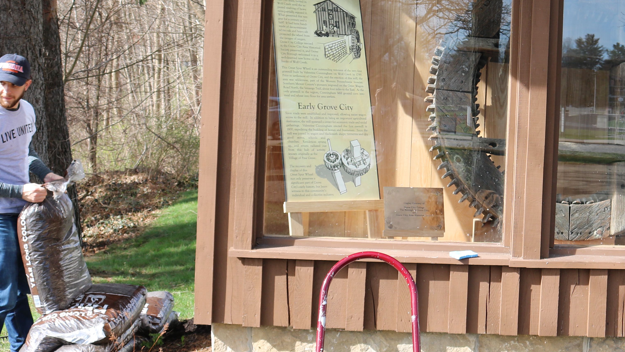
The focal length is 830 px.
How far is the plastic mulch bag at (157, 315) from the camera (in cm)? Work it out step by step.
Opposite edges: (162, 290), (151, 334)
Physical size ≈ 28.0 cm
Size in the image = √((162 - 151)² + (334 - 290)²) = 45 px
Distance from the camera = focal length · physical size / size in the image = 830 · 28.0 / 45 = 516.4 cm
